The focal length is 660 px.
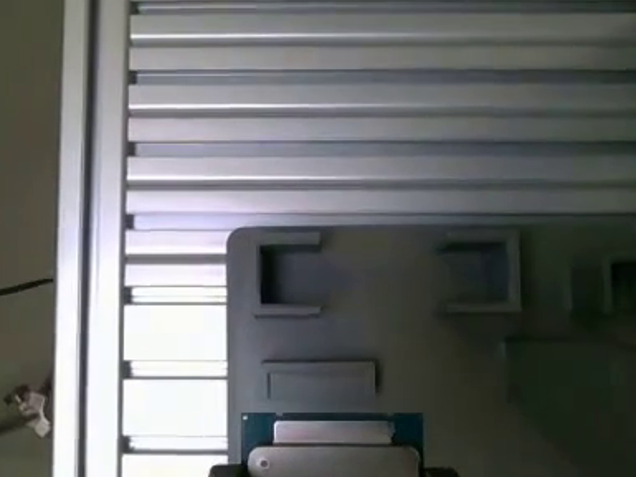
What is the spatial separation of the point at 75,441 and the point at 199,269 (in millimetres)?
112

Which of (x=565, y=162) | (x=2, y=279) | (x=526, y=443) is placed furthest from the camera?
(x=2, y=279)

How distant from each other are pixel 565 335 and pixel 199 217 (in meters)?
0.203

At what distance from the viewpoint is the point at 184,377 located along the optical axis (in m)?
0.338

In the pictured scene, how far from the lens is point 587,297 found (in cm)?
32.8

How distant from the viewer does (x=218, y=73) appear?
0.364 metres

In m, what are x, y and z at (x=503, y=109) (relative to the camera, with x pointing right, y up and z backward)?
(0.100, 0.069, -0.366)

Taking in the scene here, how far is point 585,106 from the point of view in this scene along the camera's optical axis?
367 mm

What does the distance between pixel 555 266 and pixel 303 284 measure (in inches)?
5.24

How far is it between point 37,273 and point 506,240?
3.458 ft

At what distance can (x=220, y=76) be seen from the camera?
1.194 ft

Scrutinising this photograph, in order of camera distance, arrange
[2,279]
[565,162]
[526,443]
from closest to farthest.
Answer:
[526,443]
[565,162]
[2,279]

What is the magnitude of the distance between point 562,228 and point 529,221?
0.056 ft

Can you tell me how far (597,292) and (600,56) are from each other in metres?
0.138

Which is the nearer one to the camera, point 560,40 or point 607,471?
point 607,471

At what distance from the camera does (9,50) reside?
122.7 centimetres

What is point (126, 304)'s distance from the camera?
343 mm

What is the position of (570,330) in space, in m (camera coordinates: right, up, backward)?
(0.132, -0.049, -0.344)

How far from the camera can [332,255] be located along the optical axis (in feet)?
1.128

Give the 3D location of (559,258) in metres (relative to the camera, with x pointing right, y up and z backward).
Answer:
(0.126, -0.011, -0.349)

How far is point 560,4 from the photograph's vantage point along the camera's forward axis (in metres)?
0.375

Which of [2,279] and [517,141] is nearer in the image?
[517,141]
